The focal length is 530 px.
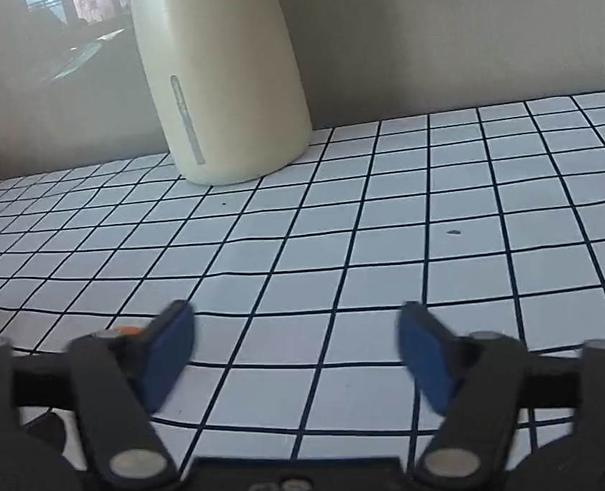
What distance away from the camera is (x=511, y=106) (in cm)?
45.5

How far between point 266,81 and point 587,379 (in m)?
0.388

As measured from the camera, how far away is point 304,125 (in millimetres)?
465

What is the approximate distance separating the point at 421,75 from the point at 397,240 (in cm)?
24.8

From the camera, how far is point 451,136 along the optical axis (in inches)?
16.94

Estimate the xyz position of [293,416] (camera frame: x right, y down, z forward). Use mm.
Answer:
(-4, 75, 224)

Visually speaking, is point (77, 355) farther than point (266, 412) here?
No

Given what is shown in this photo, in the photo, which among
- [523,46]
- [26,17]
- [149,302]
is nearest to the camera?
[149,302]

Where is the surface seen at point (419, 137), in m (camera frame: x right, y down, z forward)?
(0.101, -0.092, 0.443)

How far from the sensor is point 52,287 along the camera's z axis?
1.224 ft

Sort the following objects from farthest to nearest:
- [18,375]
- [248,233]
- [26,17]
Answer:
[26,17] → [248,233] → [18,375]

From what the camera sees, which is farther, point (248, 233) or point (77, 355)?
point (248, 233)

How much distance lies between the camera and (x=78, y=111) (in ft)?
2.017

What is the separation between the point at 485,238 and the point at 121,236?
28.1 cm

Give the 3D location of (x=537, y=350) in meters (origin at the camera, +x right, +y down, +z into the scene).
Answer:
(0.103, 0.048, 0.217)

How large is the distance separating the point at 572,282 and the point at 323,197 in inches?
7.92

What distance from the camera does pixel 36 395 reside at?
0.265 ft

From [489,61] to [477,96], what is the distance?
0.038 metres

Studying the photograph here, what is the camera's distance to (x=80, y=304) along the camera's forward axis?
0.344 m

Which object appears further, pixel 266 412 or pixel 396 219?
pixel 396 219

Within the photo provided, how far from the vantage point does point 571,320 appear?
226 mm

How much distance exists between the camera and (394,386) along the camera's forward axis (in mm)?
226

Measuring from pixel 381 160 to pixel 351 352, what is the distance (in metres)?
0.216
